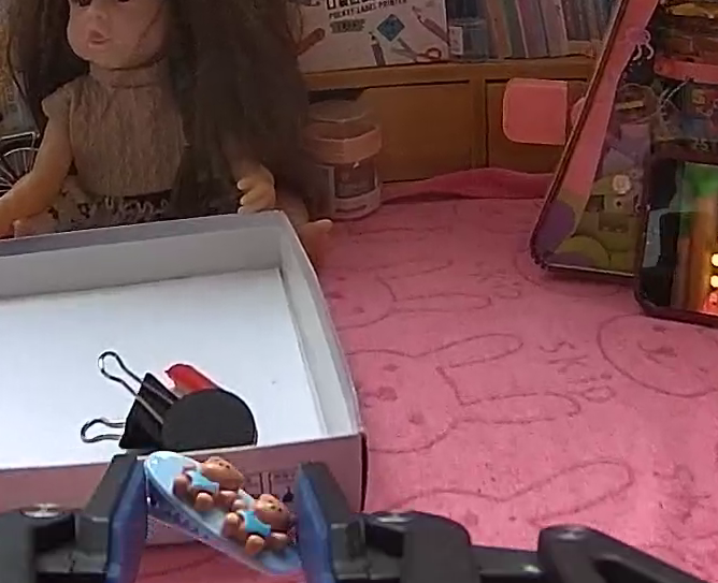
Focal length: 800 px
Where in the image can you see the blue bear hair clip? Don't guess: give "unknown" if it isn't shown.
224,511
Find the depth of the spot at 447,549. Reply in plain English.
0.090 metres.
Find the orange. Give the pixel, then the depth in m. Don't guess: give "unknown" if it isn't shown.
unknown
